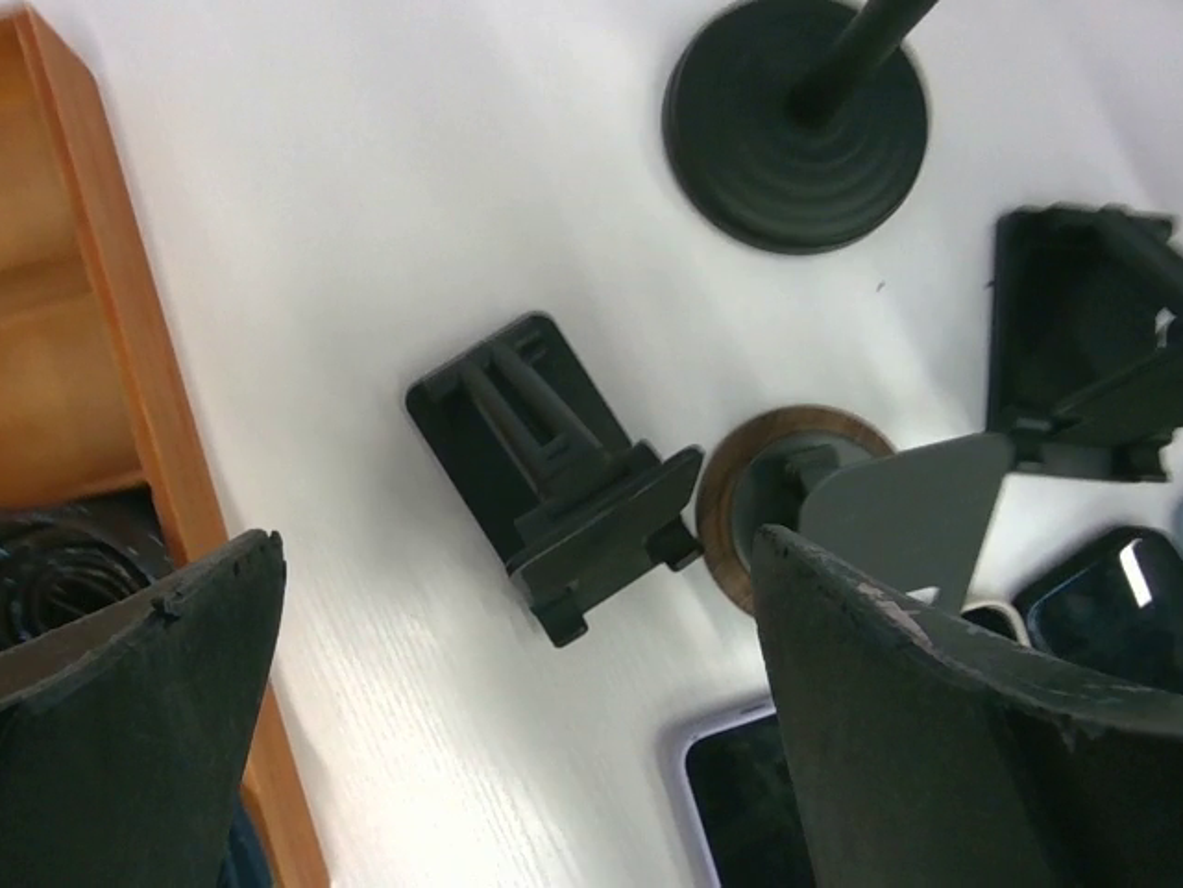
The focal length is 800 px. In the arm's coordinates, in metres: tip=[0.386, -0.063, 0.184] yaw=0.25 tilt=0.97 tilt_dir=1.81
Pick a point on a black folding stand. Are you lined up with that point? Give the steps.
Black folding stand: at (575, 498)
Going straight down, the gripper lands at: (512, 535)
Error right in the picture ≈ 0.018 m
Error up in the picture ≈ 0.012 m
Picture right, in the arm's axes = (cos(yaw), sin(yaw)) = (cos(0.25), sin(0.25)) = (0.969, 0.247)
Picture up, in the arm's axes = (-sin(yaw), cos(yaw)) = (-0.247, 0.969)
Move = error right · picture right + error up · picture up = 0.018 · (0.969, 0.247) + 0.012 · (-0.247, 0.969) = (0.014, 0.016) m
Target = tip + move = (0.386, -0.063) + (0.014, 0.016) = (0.400, -0.047) m
Distance to move = √(0.014² + 0.016²) = 0.021 m
Lined up (within 0.02 m)? 0.021 ≥ 0.02, so no
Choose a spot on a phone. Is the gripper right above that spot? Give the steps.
Phone: at (734, 777)
Going straight down, the gripper lands at: (512, 535)
Error right in the picture ≈ 0.088 m
Error up in the picture ≈ -0.097 m
Picture right, in the arm's axes = (cos(yaw), sin(yaw)) = (cos(0.25), sin(0.25)) = (0.969, 0.247)
Picture up, in the arm's axes = (-sin(yaw), cos(yaw)) = (-0.247, 0.969)
Move = error right · picture right + error up · picture up = 0.088 · (0.969, 0.247) + (-0.097) · (-0.247, 0.969) = (0.109, -0.072) m
Target = tip + move = (0.386, -0.063) + (0.109, -0.072) = (0.495, -0.135) m
Distance to move = √(0.109² + (-0.072)²) = 0.131 m
Lined up (within 0.02 m)? 0.131 ≥ 0.02, so no
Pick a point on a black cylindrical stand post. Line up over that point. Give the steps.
Black cylindrical stand post: at (858, 47)
Going straight down, the gripper lands at: (512, 535)
Error right in the picture ≈ 0.119 m
Error up in the picture ≈ 0.166 m
Picture right, in the arm's axes = (cos(yaw), sin(yaw)) = (cos(0.25), sin(0.25)) = (0.969, 0.247)
Picture up, in the arm's axes = (-sin(yaw), cos(yaw)) = (-0.247, 0.969)
Move = error right · picture right + error up · picture up = 0.119 · (0.969, 0.247) + 0.166 · (-0.247, 0.969) = (0.074, 0.190) m
Target = tip + move = (0.386, -0.063) + (0.074, 0.190) = (0.460, 0.127) m
Distance to move = √(0.074² + 0.190²) = 0.204 m
Lined up before the move (within 0.02 m)? 0.204 ≥ 0.02, so no
